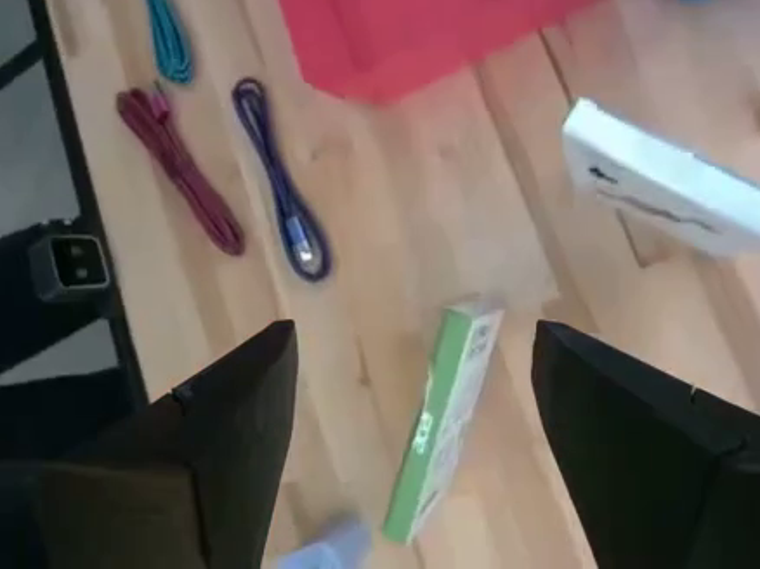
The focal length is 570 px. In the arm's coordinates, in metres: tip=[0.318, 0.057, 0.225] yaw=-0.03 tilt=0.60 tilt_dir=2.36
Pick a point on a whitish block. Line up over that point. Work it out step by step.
Whitish block: pixel (681, 191)
Where the gripper would land: (573, 300)
Error right in the picture: about 0.051 m
Error up in the picture: about 0.048 m
Picture right, in the arm's axes = (cos(yaw), sin(yaw)) = (cos(-0.03), sin(-0.03)) = (1.000, -0.030)
Picture up, in the arm's axes = (-sin(yaw), cos(yaw)) = (0.030, 1.000)
Move = error right * picture right + error up * picture up = 0.051 * (1.000, -0.030) + 0.048 * (0.030, 1.000) = (0.052, 0.046) m
Goal = tip + move = (0.318, 0.057) + (0.052, 0.046) = (0.370, 0.103) m
Length of the move = sqrt(0.052^2 + 0.046^2) = 0.069 m
Lined up before moving (within 0.02 m)? 0.069 >= 0.02, so no
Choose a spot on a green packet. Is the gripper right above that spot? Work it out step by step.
Green packet: pixel (438, 417)
Where the gripper would land: (573, 300)
Error right in the picture: about -0.048 m
Error up in the picture: about -0.051 m
Picture right, in the arm's axes = (cos(yaw), sin(yaw)) = (cos(-0.03), sin(-0.03)) = (1.000, -0.030)
Picture up, in the arm's axes = (-sin(yaw), cos(yaw)) = (0.030, 1.000)
Move = error right * picture right + error up * picture up = -0.048 * (1.000, -0.030) + (-0.051) * (0.030, 1.000) = (-0.050, -0.050) m
Goal = tip + move = (0.318, 0.057) + (-0.050, -0.050) = (0.268, 0.007) m
Length of the move = sqrt((-0.050)^2 + (-0.050)^2) = 0.071 m
Lined up (within 0.02 m)? 0.071 >= 0.02, so no
